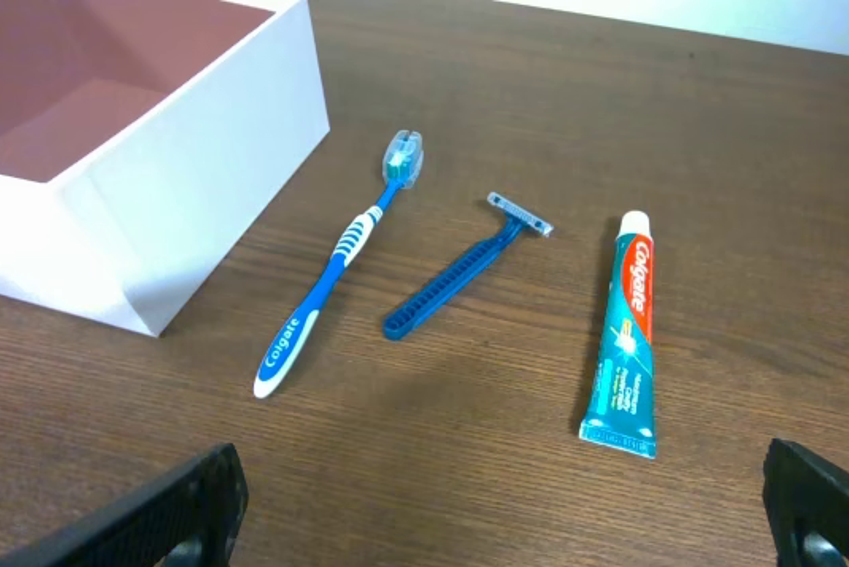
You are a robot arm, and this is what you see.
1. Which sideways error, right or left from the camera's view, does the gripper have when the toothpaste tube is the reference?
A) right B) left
B
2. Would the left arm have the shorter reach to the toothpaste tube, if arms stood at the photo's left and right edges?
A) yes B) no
B
